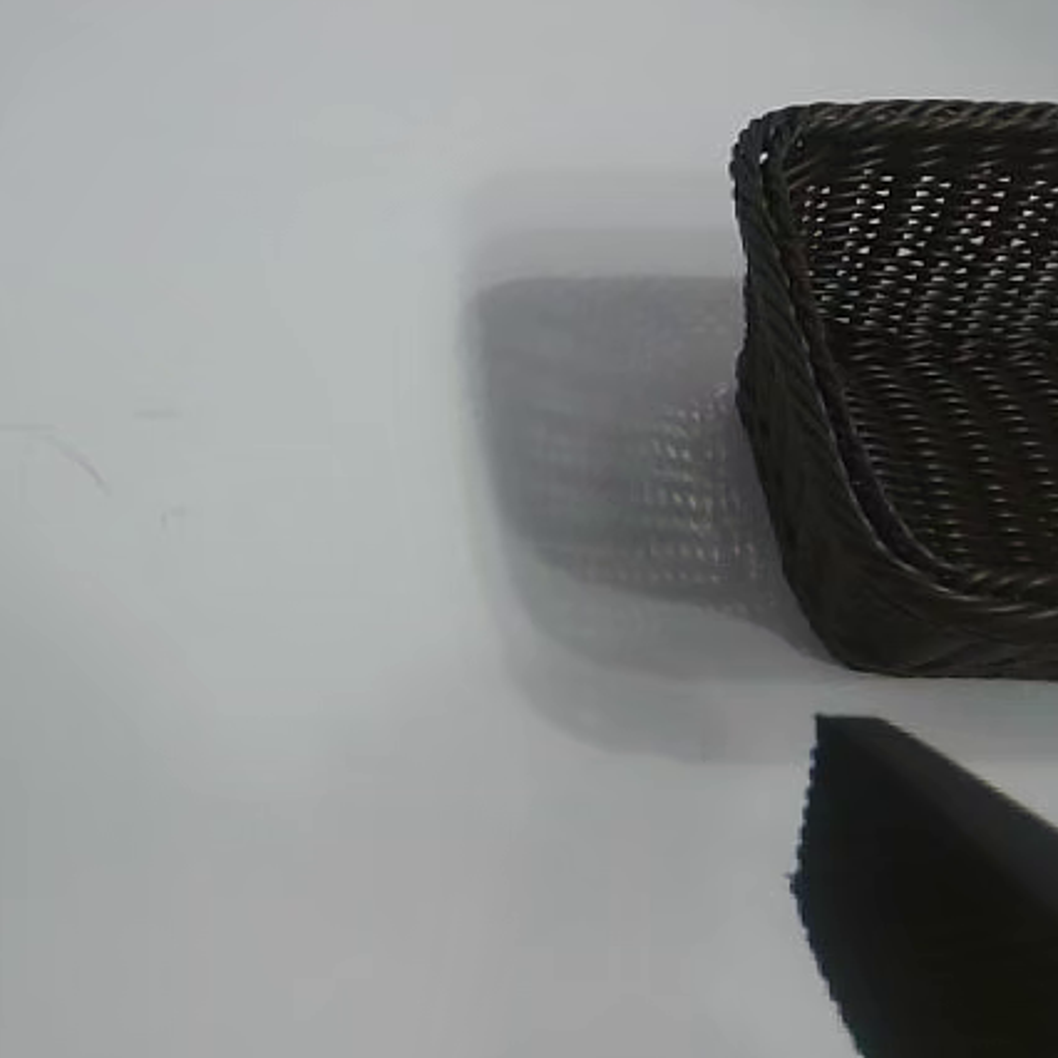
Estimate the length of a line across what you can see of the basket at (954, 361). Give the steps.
Actual size ≈ 18.9 cm
Opposite edges: (949, 103), (949, 674)
Size in pixels = 674 − 103 = 571 px
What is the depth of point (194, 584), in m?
0.412
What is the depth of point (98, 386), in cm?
46.1
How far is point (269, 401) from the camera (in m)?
0.462
